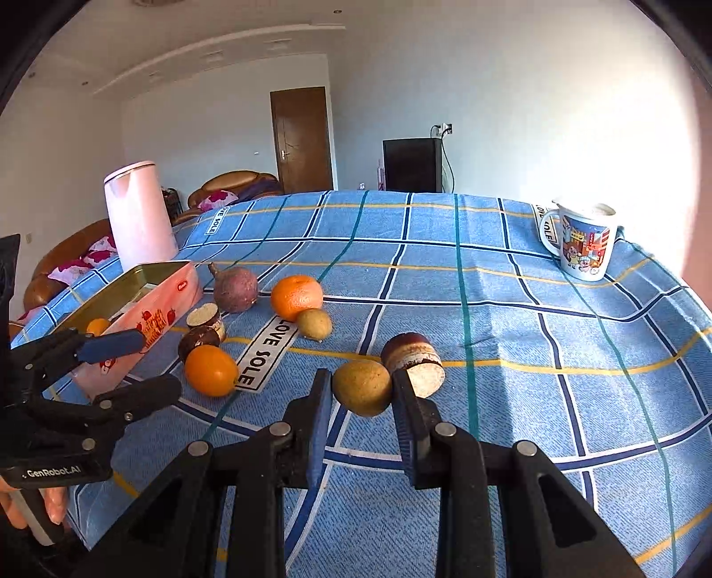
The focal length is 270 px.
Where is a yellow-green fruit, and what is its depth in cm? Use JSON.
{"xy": [362, 386], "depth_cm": 11.0}
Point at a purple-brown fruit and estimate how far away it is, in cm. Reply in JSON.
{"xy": [236, 286], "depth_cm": 24.4}
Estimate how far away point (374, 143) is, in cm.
252.6
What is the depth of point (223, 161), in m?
3.403
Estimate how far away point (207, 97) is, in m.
2.751
